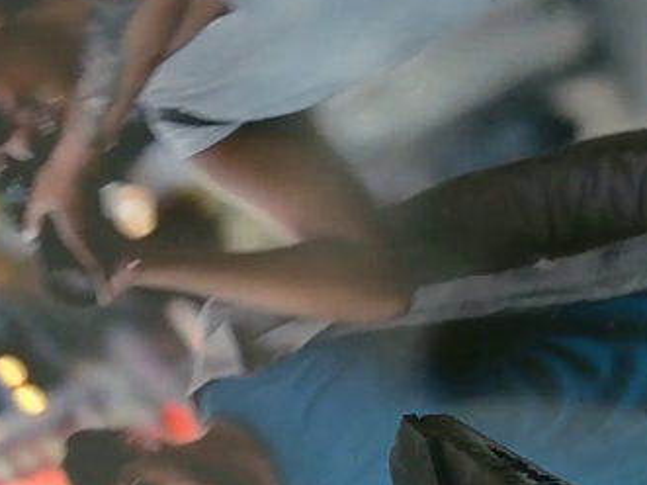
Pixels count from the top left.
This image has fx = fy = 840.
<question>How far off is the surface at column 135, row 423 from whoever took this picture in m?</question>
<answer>0.190 meters</answer>
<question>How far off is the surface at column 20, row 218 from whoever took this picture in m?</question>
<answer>0.171 meters</answer>
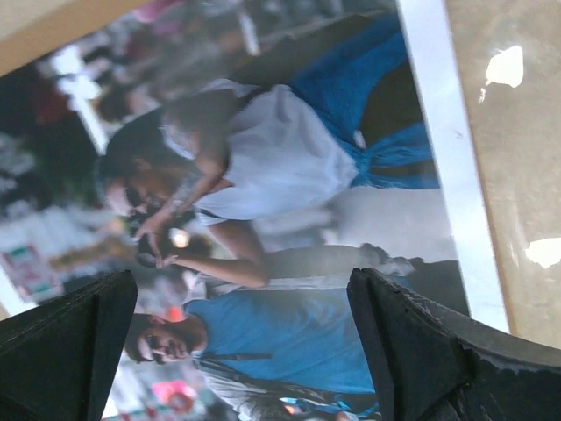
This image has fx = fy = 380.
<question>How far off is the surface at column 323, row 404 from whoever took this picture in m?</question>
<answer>0.235 meters</answer>
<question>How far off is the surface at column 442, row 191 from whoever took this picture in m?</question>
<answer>0.182 meters</answer>
